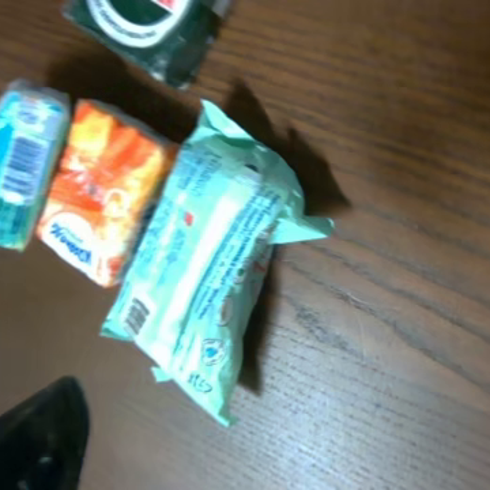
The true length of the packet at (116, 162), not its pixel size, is 0.074 meters.
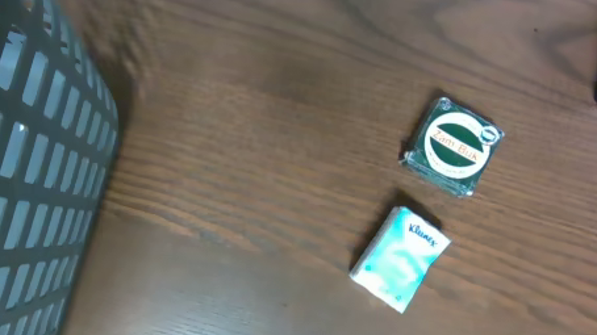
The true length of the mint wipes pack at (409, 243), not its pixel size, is 0.073 meters.
